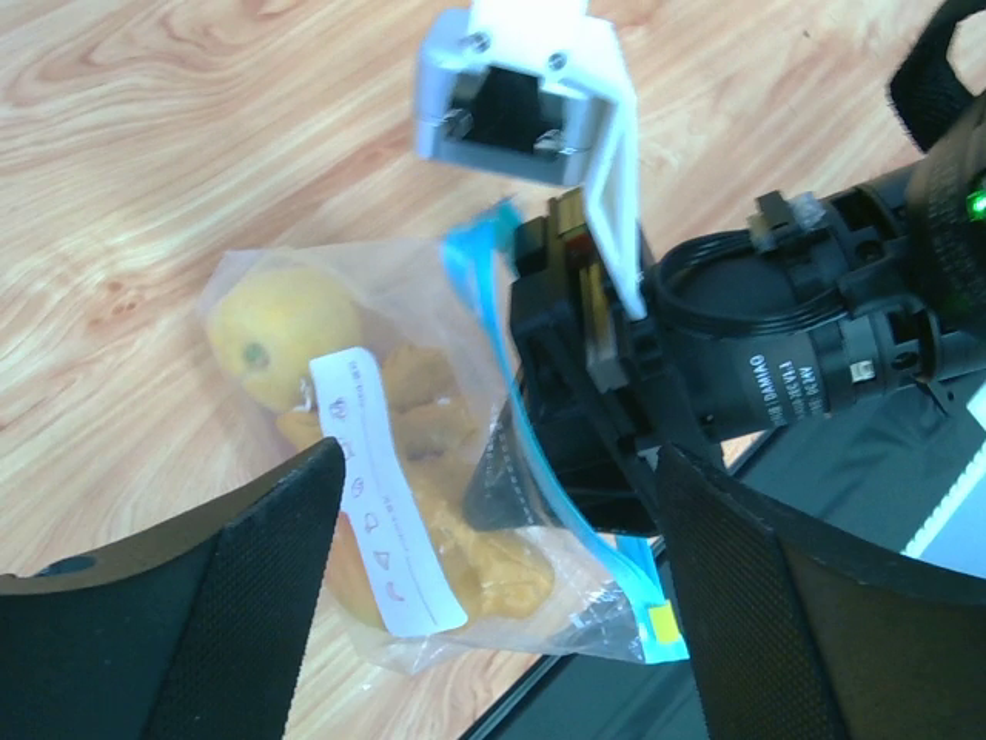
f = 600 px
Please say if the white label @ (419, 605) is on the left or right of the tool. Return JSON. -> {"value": "left"}
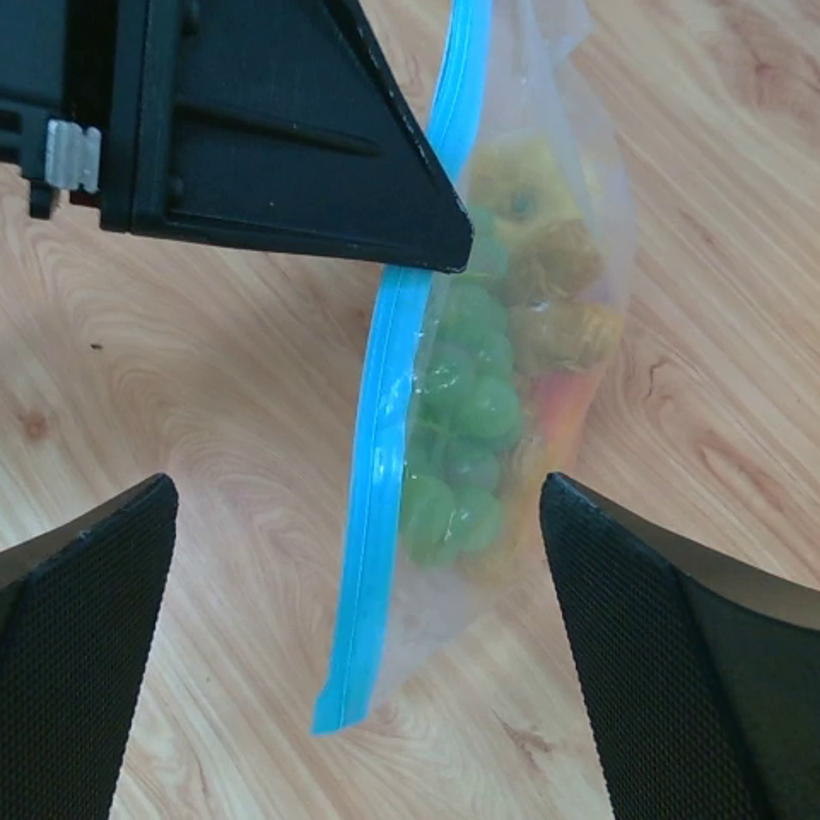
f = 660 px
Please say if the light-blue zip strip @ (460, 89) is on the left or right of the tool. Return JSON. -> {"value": "right"}
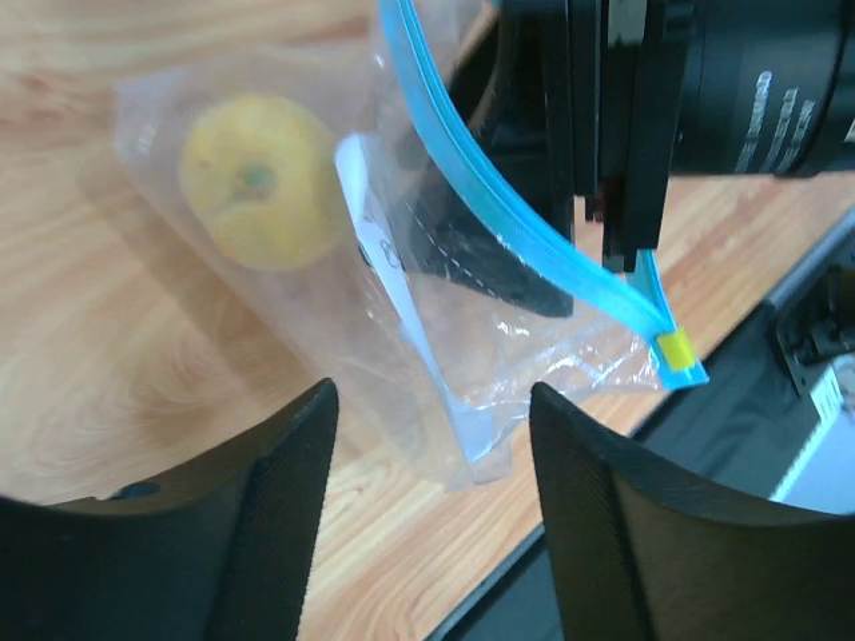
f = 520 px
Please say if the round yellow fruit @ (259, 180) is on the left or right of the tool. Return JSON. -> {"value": "left"}
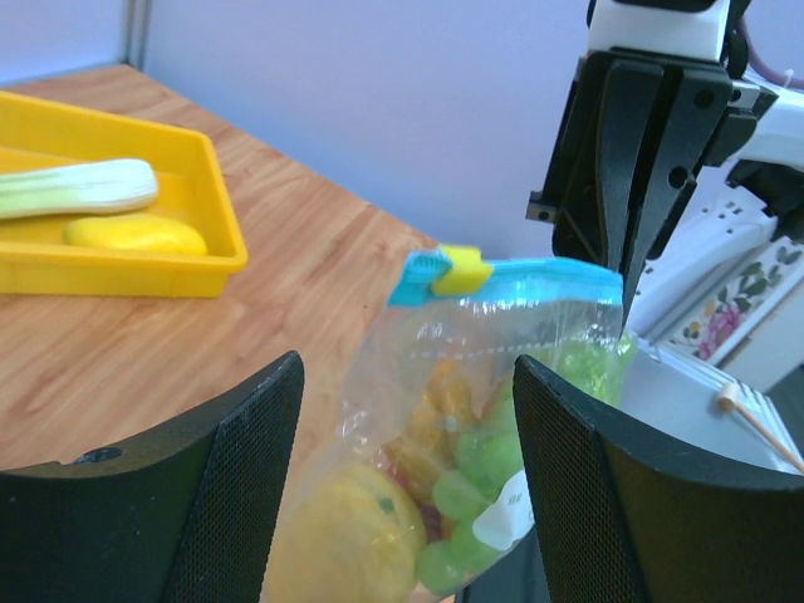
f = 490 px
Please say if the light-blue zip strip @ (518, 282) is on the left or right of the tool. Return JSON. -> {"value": "right"}
